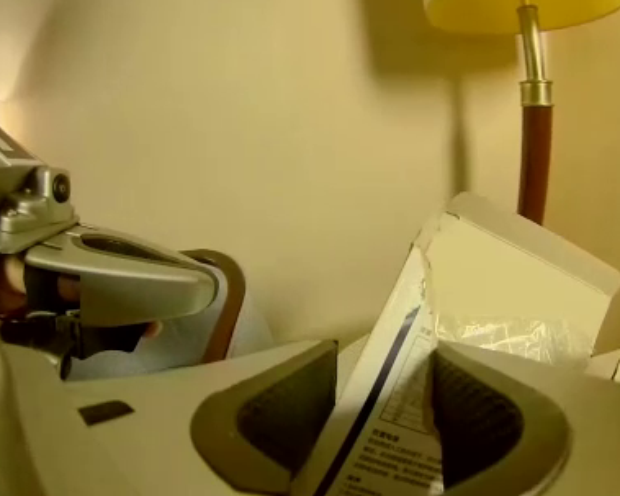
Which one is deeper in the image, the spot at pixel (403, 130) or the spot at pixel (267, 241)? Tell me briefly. The farther one is the spot at pixel (267, 241).
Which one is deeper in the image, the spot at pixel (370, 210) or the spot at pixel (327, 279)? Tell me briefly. The farther one is the spot at pixel (327, 279).
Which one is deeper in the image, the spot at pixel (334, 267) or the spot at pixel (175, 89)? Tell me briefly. The farther one is the spot at pixel (334, 267).
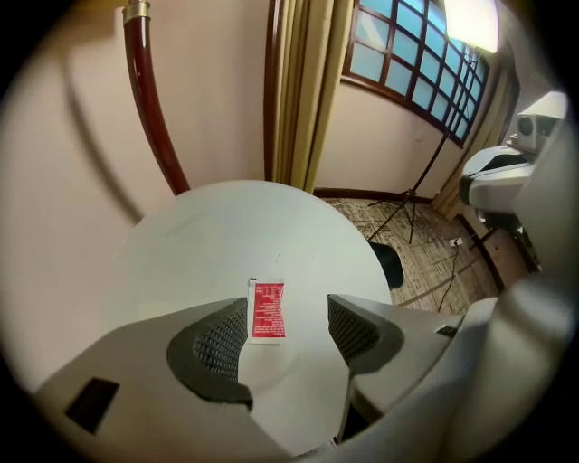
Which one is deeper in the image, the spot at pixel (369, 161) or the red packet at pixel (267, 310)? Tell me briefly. The farther one is the spot at pixel (369, 161).
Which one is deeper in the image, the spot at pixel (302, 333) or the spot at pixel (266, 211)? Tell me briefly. The farther one is the spot at pixel (266, 211).
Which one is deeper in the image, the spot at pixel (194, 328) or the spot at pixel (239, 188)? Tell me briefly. The farther one is the spot at pixel (239, 188).
